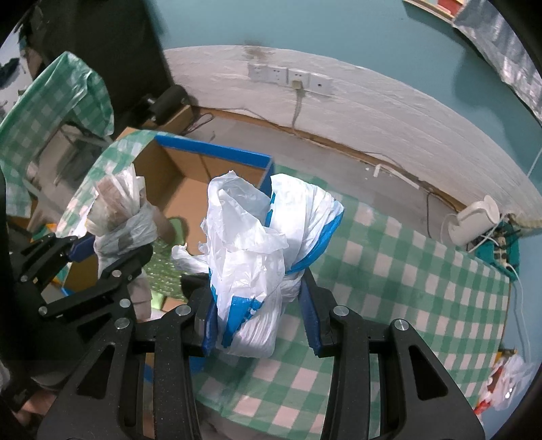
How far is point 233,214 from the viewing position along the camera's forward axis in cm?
9.2

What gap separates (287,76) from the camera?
0.664m

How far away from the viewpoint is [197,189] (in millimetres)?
385

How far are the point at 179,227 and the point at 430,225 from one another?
0.933 meters

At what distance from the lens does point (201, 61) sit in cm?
73.2

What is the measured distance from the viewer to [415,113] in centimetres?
51.4

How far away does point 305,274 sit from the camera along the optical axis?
0.344 feet

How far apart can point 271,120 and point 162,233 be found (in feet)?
2.672

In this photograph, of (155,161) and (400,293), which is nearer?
(400,293)

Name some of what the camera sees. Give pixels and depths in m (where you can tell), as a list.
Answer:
- white kettle [474,220]
- box [176,183]: 0.397 m
- green checked tablecloth [407,288]: 0.279 m

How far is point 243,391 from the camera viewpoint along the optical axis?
0.222m

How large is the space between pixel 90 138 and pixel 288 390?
49.75 inches

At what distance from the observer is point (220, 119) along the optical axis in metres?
1.005

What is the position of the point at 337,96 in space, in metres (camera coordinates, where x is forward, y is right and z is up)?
(0.641, 0.280, 0.456)

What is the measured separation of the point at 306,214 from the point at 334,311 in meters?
0.046

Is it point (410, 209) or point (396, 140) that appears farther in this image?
point (410, 209)

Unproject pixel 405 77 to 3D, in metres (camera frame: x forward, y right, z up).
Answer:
(0.427, 0.456, 0.451)

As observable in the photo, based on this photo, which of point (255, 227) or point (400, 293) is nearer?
point (255, 227)
